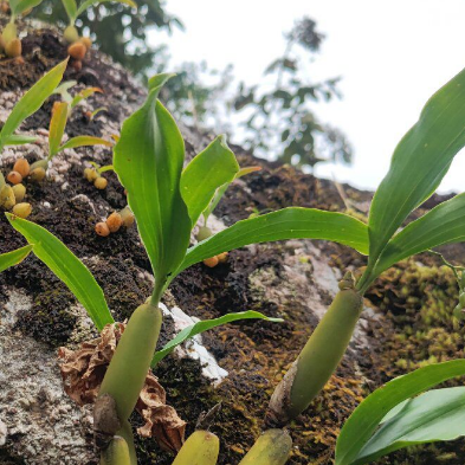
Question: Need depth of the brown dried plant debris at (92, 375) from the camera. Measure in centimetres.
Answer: 25.8 centimeters

